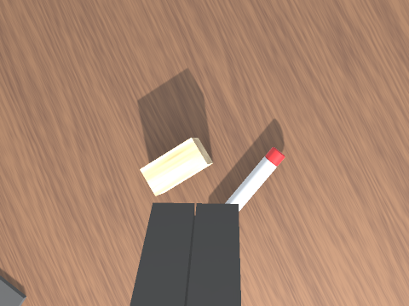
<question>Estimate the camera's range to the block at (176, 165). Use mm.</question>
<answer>450</answer>
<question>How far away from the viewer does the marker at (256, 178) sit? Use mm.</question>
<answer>454</answer>
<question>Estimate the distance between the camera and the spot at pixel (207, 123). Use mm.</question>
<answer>477</answer>
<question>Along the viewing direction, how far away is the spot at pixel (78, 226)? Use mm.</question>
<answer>504</answer>
